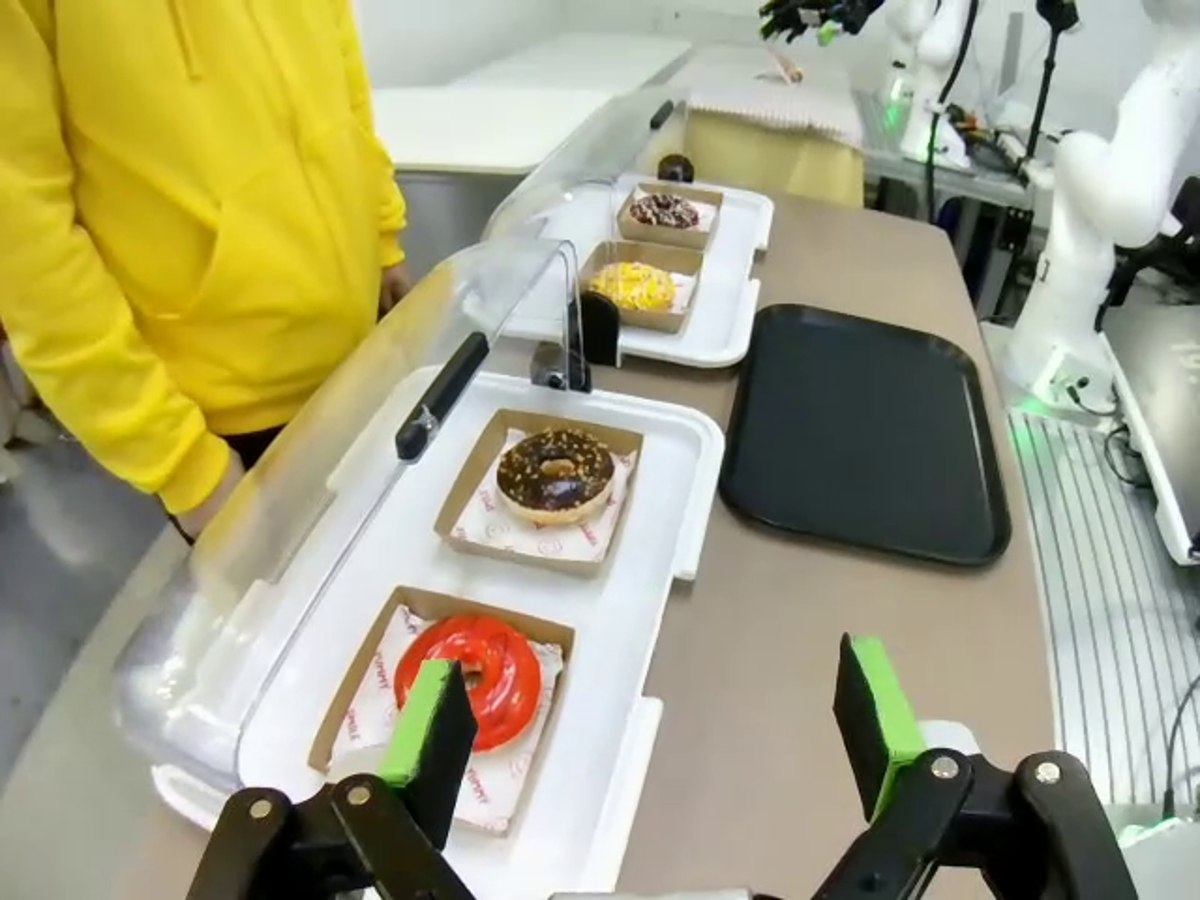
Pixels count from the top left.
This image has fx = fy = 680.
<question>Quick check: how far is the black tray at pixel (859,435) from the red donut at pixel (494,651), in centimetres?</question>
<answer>40 centimetres</answer>
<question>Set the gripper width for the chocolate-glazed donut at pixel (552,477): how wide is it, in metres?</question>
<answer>0.09 metres</answer>
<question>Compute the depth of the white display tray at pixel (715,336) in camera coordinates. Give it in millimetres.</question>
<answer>708 millimetres</answer>
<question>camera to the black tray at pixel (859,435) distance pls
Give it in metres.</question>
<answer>0.61 metres</answer>
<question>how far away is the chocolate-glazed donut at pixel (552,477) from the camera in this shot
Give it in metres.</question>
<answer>0.52 metres</answer>
